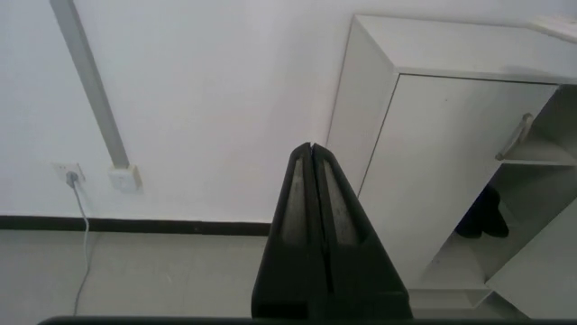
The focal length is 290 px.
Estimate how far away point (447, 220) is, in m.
0.67
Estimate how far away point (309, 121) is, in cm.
82.4
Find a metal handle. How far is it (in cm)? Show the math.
Position in the image: (524, 127)
Endpoints: (503, 159), (532, 115)
Apparent size = sqrt((532 - 503)^2 + (159 - 115)^2) = 53 px
Physical size: about 9.0 cm
Depth = focal length * physical size / apparent size = 290 * 9.0 / 53 = 49.2 cm
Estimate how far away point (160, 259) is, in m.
1.04
